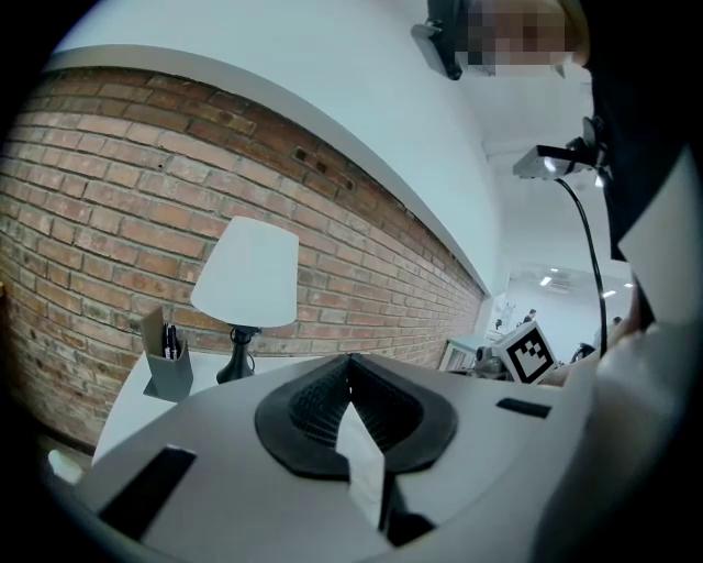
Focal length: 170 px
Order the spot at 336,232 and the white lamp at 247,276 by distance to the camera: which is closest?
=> The white lamp at 247,276
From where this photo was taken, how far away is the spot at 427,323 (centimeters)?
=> About 110.9 cm
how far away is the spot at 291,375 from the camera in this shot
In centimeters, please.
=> About 8.0 cm
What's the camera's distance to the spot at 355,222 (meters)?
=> About 0.576 m
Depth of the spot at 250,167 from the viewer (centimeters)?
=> About 34.4 cm
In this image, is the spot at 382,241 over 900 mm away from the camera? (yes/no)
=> No
